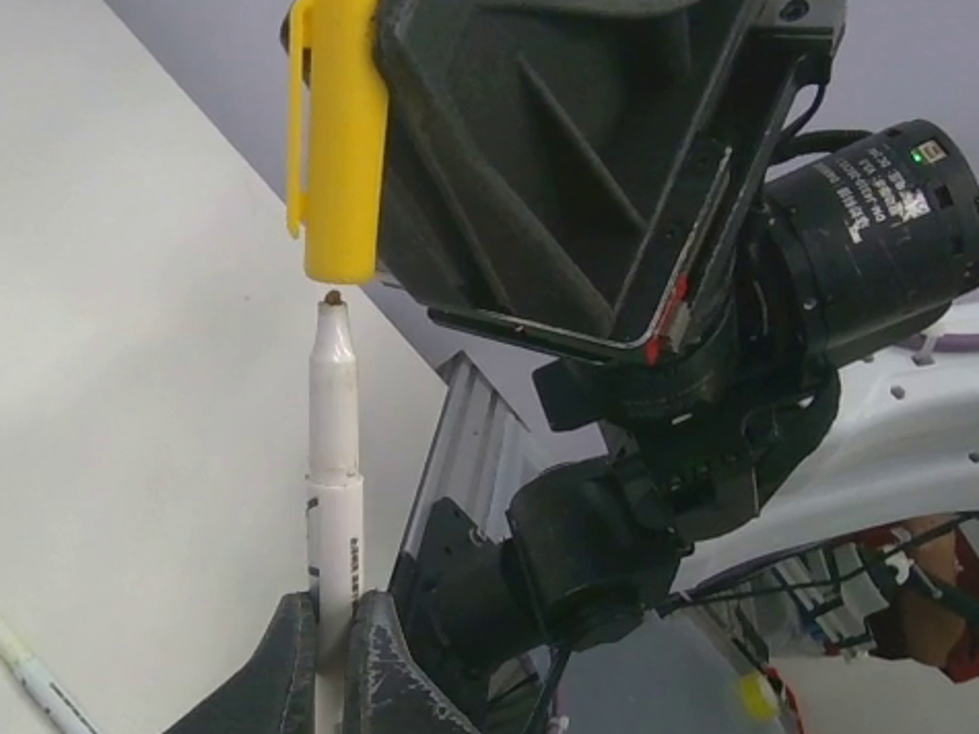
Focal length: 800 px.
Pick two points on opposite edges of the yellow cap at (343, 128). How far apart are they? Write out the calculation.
Physical span ≈ 1.5 cm
Edges: (287, 128), (386, 128)
Span in the image = 386 − 287 = 99 px
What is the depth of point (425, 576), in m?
0.493
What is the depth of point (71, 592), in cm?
31.4
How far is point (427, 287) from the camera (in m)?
0.169
